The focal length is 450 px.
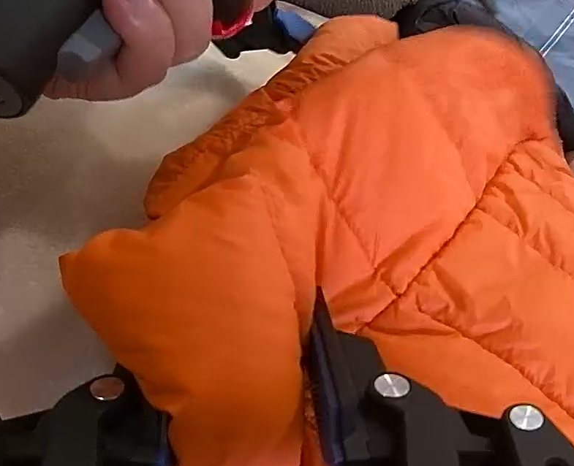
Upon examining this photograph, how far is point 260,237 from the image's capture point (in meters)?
0.106

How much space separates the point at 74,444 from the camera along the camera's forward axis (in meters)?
0.065

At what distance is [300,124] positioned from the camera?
0.466ft

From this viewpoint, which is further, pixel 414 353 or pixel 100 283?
pixel 414 353

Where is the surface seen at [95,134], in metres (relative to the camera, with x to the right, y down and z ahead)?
(-0.082, -0.041, 0.177)

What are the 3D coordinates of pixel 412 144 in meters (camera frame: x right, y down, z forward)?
(0.046, -0.032, 0.160)

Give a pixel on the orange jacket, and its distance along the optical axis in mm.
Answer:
(443, 269), 160 mm

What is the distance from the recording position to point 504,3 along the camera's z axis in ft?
3.039

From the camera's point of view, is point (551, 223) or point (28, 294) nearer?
point (28, 294)

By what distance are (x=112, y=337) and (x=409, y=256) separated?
104 mm

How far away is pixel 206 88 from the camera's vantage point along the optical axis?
0.763ft

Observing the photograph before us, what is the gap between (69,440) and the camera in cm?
6.6

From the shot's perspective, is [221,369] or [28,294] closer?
[221,369]

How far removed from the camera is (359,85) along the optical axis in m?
0.154

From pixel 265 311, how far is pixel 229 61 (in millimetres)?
209

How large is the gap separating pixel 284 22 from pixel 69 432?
0.204 m

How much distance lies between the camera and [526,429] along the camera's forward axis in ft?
0.235

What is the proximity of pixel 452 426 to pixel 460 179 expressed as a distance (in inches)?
4.89
